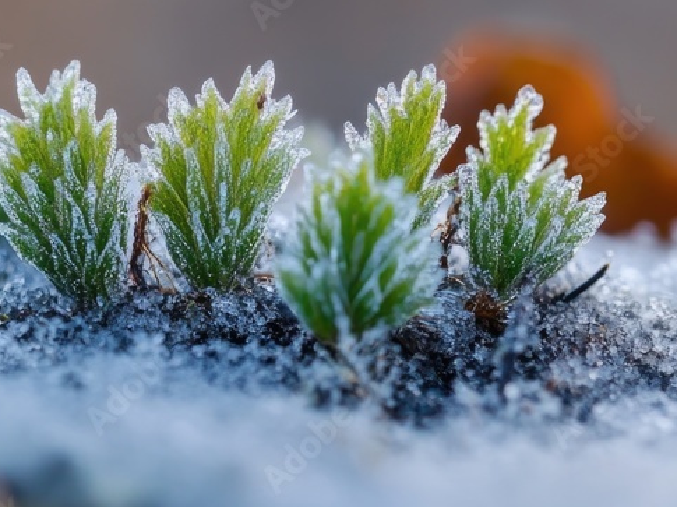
[request] How far is the green plant sprout seen at (64, 186) from me, looking through this camera?
(1) 4.8 cm
(2) 11.3 cm
(3) 3.1 cm
(4) 7.3 cm
[reply] 2
[request] Guess how far the spot at (378, 496) is from the lens.
(1) 39.6 cm
(2) 19.1 cm
(3) 4.4 cm
(4) 9.2 cm
[reply] 4
[request] how far apart the green plant sprout seen at (64, 186) and the spot at (338, 281)
(1) 2.5 cm
(2) 0.7 cm
(3) 1.3 cm
[reply] 1
